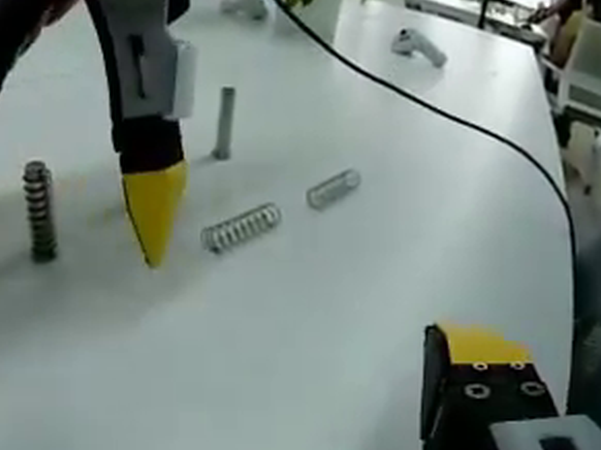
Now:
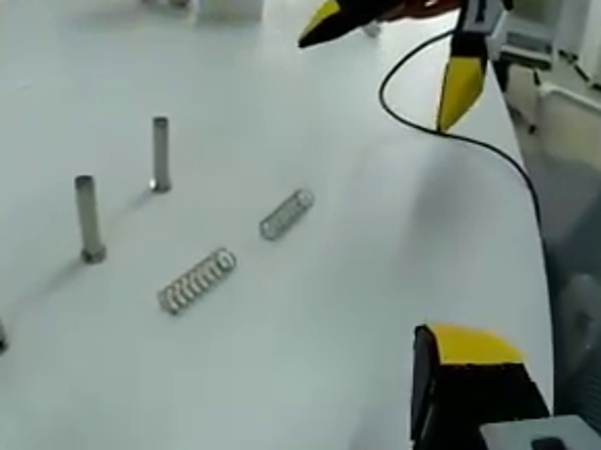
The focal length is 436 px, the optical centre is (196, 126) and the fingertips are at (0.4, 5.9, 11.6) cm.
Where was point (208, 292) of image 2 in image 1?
[252, 240]
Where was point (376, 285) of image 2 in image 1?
[409, 262]
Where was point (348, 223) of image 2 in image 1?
[389, 204]
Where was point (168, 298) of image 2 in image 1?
[213, 238]
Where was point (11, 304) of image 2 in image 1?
[66, 224]
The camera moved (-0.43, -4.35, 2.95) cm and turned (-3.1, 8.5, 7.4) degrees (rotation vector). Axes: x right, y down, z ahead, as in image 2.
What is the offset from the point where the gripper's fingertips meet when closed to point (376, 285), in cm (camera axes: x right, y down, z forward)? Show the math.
In image 1: (409, 262)
Lens distortion: too large to triangulate
Depth by eye: about 24.0 cm
Right of the camera: about 11.2 cm
Down from the camera: about 9.9 cm
From the fingertips = (right, down, depth) - fingertips = (11.2, 9.9, 24.0) - (0.4, 5.9, 11.6) = (10.8, 4.0, 12.4) cm
If I closed now, would that point be between the fingertips? no
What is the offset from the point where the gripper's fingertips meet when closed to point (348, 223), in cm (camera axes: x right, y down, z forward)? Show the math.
In image 1: (389, 204)
Lens distortion: large, but it mostly cancels out here
With the camera's turn undone = (389, 204) rotated by (3.1, -8.5, -7.4) degrees = (321, 157)
Shift in y = 157 - 223 = -66 px
Pixels from centre = 157 - 126 = 31 px
Depth = (focal length * move down - pixels from centre * move ahead) / shift = (436 * (-4.35) - 31 * 2.95) / (-66) = (-1896.6 - 91.45) / (-66) = -1988.05 / (-66) = 30.1 cm
Right of the camera: about 11.2 cm
Down from the camera: about 7.2 cm
From the fingertips = (right, down, depth) - fingertips = (11.2, 7.2, 30.1) - (0.4, 5.9, 11.6) = (10.8, 1.3, 18.5) cm
If I closed now, would that point be between the fingertips? no
